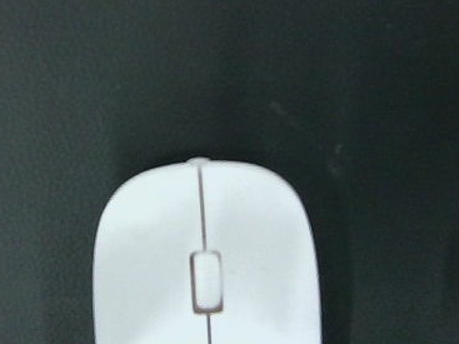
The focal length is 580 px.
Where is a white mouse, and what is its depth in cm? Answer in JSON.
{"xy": [208, 305], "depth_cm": 14.5}
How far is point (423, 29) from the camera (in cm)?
14.9
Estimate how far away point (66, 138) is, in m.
0.154
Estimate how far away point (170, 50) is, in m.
0.149
